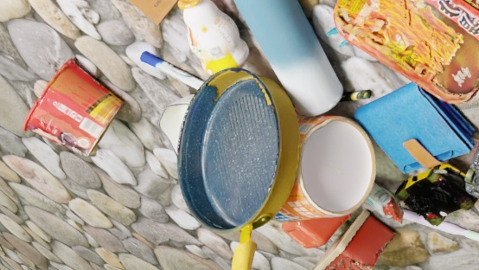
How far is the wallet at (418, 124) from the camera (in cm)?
93.7
